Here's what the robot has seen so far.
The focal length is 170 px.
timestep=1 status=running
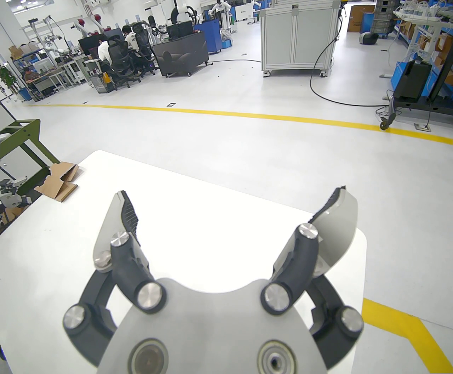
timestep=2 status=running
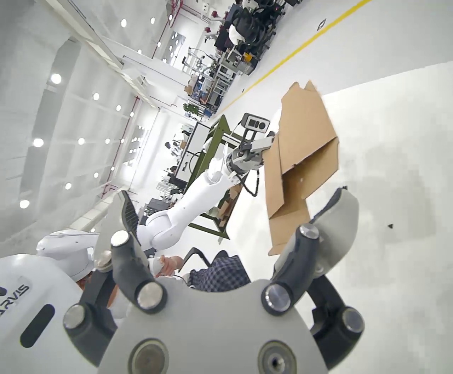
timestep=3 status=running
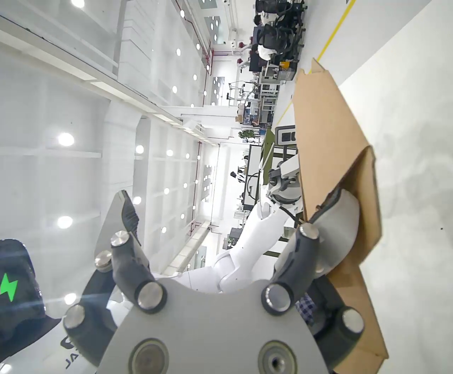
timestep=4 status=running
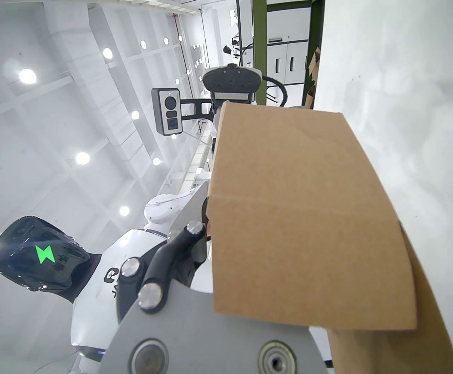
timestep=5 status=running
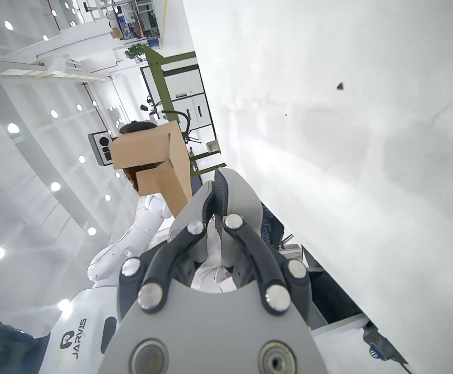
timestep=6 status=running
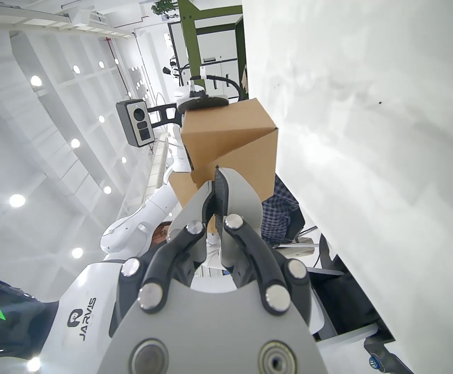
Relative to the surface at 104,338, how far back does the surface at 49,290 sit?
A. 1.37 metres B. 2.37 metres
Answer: B. 2.37 metres
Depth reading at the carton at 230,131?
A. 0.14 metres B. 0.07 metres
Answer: A. 0.14 metres
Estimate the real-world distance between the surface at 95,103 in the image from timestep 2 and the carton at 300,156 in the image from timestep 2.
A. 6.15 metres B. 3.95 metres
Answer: A. 6.15 metres
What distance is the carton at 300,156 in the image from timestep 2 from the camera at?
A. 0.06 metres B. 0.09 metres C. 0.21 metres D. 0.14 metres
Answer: C. 0.21 metres
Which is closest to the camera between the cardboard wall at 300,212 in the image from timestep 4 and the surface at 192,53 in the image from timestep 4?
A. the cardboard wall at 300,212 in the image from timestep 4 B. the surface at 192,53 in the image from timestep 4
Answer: A. the cardboard wall at 300,212 in the image from timestep 4
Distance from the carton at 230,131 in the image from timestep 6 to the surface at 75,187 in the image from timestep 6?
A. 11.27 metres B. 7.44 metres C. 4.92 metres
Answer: C. 4.92 metres
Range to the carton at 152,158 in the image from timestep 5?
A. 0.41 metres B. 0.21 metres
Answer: B. 0.21 metres
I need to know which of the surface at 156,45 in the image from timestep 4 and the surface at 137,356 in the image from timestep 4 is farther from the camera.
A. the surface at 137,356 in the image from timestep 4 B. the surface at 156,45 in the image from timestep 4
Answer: B. the surface at 156,45 in the image from timestep 4
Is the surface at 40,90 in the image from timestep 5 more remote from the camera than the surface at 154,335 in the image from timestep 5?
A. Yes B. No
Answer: A. Yes
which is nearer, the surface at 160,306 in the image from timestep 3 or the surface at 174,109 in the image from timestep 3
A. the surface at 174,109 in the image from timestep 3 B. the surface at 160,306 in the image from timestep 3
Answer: B. the surface at 160,306 in the image from timestep 3
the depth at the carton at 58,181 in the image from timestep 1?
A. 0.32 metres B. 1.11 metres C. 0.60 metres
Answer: C. 0.60 metres
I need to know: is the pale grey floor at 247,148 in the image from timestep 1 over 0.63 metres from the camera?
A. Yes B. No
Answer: A. Yes
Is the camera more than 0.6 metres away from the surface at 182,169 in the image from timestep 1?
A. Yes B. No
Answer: A. Yes
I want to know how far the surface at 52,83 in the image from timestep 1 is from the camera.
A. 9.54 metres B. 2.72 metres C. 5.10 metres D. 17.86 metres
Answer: B. 2.72 metres
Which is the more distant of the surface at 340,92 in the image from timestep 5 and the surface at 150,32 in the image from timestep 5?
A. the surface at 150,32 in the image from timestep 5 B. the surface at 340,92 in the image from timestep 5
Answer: A. the surface at 150,32 in the image from timestep 5
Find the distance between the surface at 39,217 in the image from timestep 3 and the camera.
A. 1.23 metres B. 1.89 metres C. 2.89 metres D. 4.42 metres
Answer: C. 2.89 metres
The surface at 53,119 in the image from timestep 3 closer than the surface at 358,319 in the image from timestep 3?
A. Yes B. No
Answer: B. No
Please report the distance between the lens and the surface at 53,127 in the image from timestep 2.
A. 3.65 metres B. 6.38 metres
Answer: A. 3.65 metres
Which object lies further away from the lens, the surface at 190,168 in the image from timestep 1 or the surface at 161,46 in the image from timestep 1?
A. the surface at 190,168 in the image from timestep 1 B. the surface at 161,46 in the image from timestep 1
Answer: B. the surface at 161,46 in the image from timestep 1
